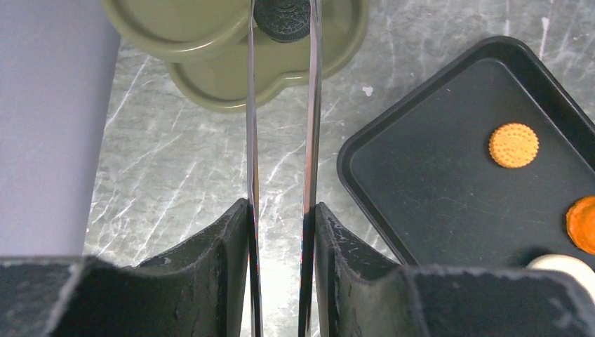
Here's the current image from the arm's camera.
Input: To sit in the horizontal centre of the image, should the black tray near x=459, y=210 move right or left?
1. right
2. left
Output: 2
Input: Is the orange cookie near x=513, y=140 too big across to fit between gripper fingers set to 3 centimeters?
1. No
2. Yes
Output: 2
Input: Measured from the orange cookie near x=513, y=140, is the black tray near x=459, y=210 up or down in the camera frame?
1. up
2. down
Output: 2
